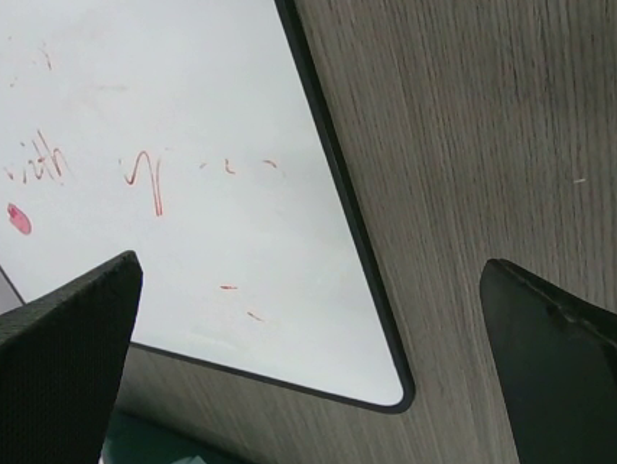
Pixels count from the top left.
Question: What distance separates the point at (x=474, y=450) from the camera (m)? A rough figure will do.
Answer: The depth of the point at (x=474, y=450) is 0.32 m.

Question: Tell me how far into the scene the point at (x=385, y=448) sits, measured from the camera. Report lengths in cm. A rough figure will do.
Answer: The point at (x=385, y=448) appears at a camera distance of 36 cm.

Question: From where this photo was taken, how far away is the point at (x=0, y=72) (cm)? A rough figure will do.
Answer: In this image, the depth of the point at (x=0, y=72) is roughly 35 cm.

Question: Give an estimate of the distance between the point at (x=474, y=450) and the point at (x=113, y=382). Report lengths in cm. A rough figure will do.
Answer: The real-world distance between the point at (x=474, y=450) and the point at (x=113, y=382) is approximately 24 cm.

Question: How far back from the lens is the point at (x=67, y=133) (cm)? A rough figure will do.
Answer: The point at (x=67, y=133) appears at a camera distance of 35 cm.

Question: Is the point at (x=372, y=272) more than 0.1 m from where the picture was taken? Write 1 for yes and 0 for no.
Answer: 1

